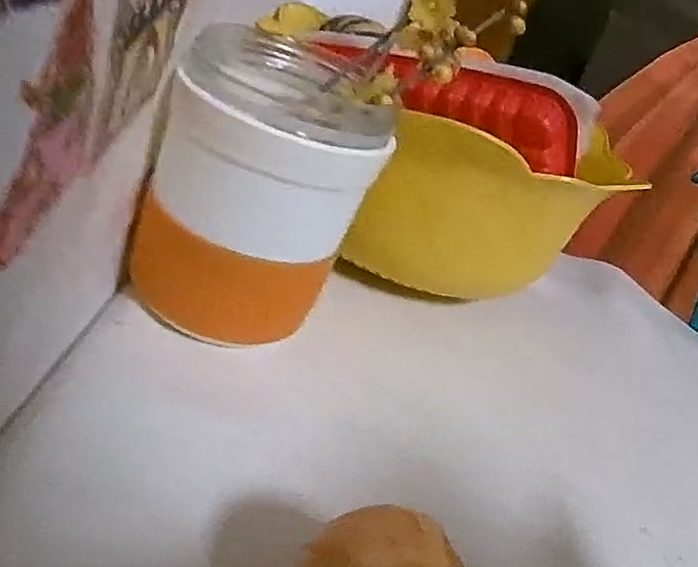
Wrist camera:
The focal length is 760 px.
> what depth is the point at x=337, y=317 at
Answer in m. Tell me briefly.
The depth is 0.348m.
> Measure the point at x=337, y=317 to the point at x=394, y=443, straight line. Answer in m. Tell me briefly.
Looks like 0.082m.
> Give me the depth of the point at x=468, y=59. Answer in m. Tell me briefly.
Somewhere near 0.369m.
> Looking at this photo, what's the depth of the point at x=42, y=349? Answer in m. Tell me briefly.
Depth: 0.220m.
> For this image, determine the depth of the point at x=676, y=157. Answer in m. Tell me briefly.
The depth is 0.747m.
